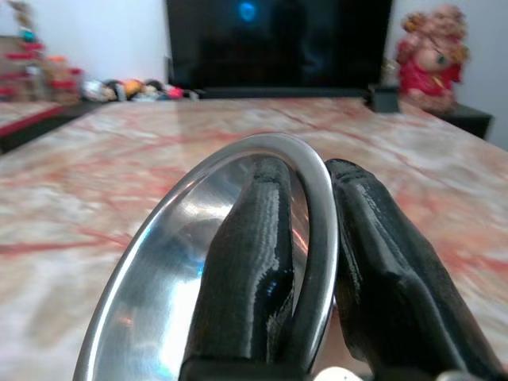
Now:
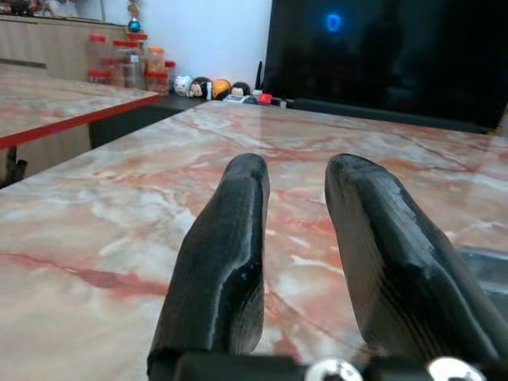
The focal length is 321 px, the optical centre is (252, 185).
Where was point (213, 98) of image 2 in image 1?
[127, 99]
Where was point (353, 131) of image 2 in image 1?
[236, 112]
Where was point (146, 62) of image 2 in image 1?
[49, 72]
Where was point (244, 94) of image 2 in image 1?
[157, 90]
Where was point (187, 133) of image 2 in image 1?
[82, 136]
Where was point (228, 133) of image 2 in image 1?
[122, 130]
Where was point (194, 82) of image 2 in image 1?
[104, 86]
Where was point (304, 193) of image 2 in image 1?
[175, 167]
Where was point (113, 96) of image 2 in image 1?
[10, 112]
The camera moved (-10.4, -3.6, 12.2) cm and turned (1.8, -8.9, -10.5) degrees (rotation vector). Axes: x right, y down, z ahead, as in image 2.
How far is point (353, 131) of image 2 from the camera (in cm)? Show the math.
In image 1: (236, 112)
Lens distortion: small
Corrected for the turn = (236, 112) rotated by (-1.8, 8.9, 10.5) degrees = (298, 125)
Disparity in x = 298 − 353 = -55 px
Pixels from centre = 298 − 252 = 46 px
Depth = (focal length × move right − pixels from centre × move ahead) ÷ disparity = (321 × (-10.4) − 46 × 12.2) ÷ (-55) = (-3338.4 − 561.2) ÷ (-55) = -3899.6 ÷ (-55) = 70.9 cm
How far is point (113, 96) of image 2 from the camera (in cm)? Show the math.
In image 1: (10, 112)
Lens distortion: small
Corrected for the turn = (10, 112) rotated by (-1.8, 8.9, 10.5) degrees = (96, 94)
Disparity in x = 96 − 113 = -17 px
Pixels from centre = 96 − 252 = -156 px
Depth = (focal length × move right − pixels from centre × move ahead) ÷ disparity = (321 × (-10.4) − (-156) × 12.2) ÷ (-17) = (-3338.4 − (-1903.2)) ÷ (-17) = -1435.2 ÷ (-17) = 84.4 cm
